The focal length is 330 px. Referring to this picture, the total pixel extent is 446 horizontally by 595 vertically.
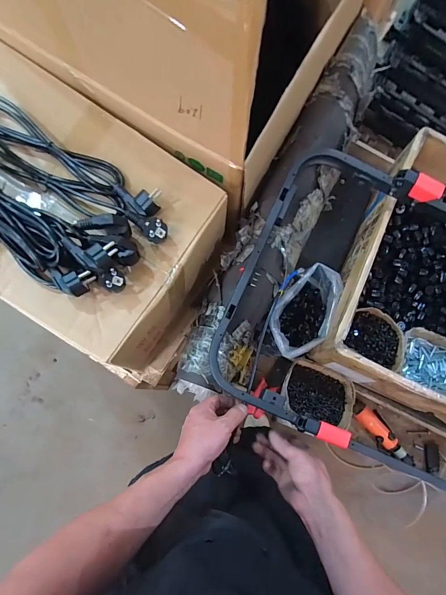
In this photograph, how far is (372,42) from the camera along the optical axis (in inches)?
30.48

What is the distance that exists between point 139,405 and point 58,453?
0.36 meters

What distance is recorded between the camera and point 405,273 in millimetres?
778

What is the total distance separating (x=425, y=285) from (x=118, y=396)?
3.903 ft

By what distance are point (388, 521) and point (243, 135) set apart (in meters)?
1.59

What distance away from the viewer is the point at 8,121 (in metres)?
0.60

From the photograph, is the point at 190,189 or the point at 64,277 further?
the point at 190,189

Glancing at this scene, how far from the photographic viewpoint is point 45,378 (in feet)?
4.48

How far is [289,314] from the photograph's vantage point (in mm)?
737

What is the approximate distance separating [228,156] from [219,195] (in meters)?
0.06

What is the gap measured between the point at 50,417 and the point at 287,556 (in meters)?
1.24

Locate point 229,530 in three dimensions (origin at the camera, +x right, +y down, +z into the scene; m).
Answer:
(0.008, 0.328, 0.408)

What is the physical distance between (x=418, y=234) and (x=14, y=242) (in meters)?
0.82

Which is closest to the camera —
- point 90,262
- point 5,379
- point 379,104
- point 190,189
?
point 90,262

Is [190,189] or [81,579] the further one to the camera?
[190,189]

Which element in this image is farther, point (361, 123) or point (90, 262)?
point (361, 123)

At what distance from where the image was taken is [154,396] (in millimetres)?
1337

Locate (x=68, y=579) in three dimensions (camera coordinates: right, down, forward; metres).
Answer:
(-0.161, 0.294, 0.307)

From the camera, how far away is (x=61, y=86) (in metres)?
0.60

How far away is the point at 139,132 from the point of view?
616 millimetres

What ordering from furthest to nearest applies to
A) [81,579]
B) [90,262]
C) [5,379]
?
[5,379]
[90,262]
[81,579]

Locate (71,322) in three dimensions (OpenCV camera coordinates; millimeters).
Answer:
(-226, 44, 511)

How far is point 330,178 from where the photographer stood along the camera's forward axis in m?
0.69
